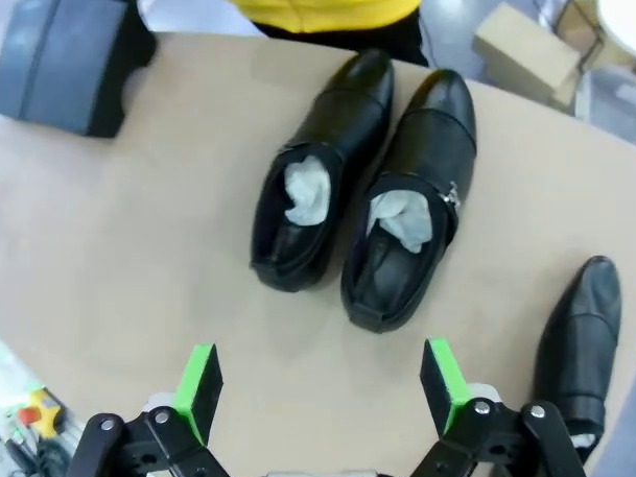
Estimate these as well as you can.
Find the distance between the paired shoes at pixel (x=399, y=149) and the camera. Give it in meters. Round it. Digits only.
0.32
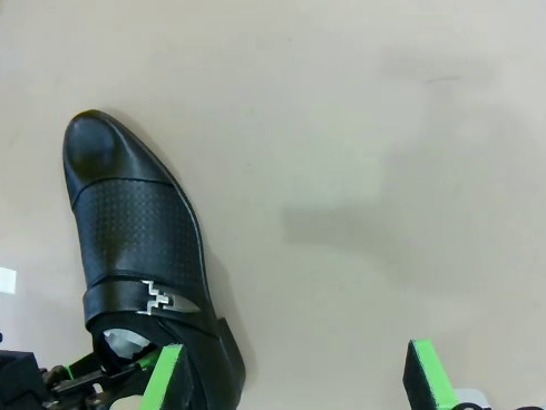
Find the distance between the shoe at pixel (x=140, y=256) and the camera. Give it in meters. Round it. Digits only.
0.27
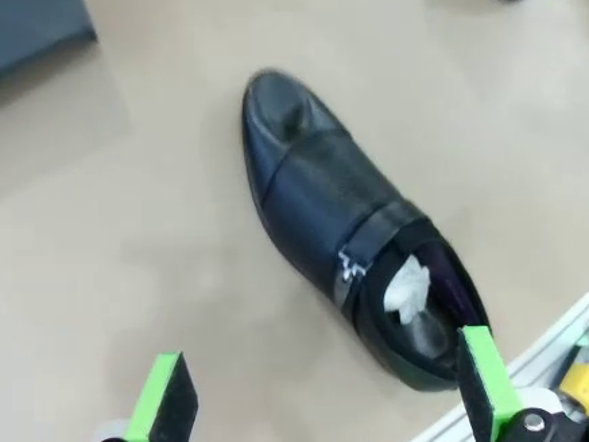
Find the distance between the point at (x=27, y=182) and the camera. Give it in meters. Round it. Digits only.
0.34
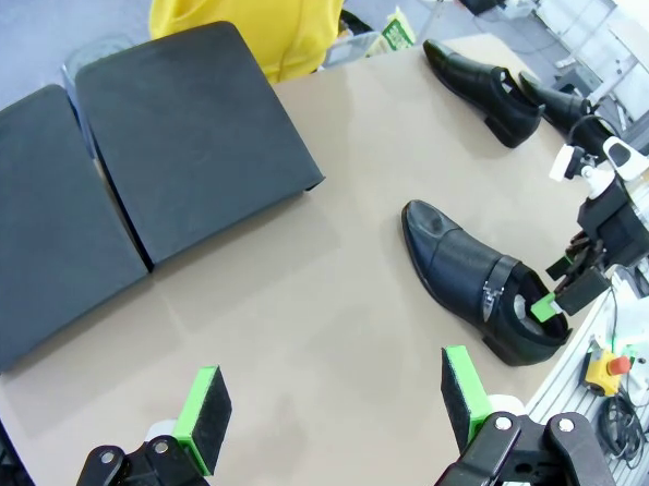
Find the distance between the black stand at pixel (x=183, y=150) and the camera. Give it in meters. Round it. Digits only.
0.40
